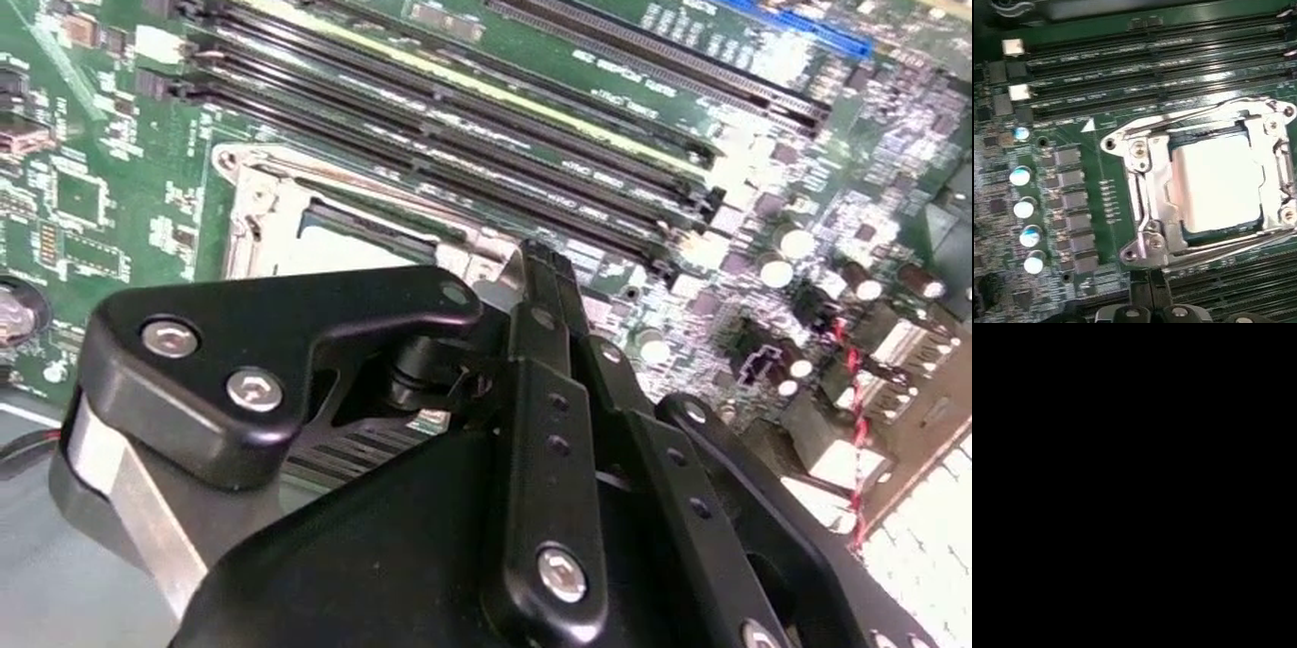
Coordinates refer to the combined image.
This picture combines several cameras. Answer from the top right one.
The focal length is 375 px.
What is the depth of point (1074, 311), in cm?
17.7
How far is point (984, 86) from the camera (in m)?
0.18
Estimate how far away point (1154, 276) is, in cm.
14.2
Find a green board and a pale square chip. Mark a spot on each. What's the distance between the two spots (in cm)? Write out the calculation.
Green board: pixel (995, 177), depth ≈ 17.7 cm
Pale square chip: pixel (1217, 181), depth ≈ 18.1 cm
Offset across the image ≈ 10.6 cm
Depth offset = 18.1 − 17.7 = 0.4 cm
Distance = √(offset across the image² + depth offset²) = √(10.6² + 0.4²) = 10.6 cm
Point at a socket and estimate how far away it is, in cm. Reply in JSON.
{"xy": [1146, 218], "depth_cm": 18.0}
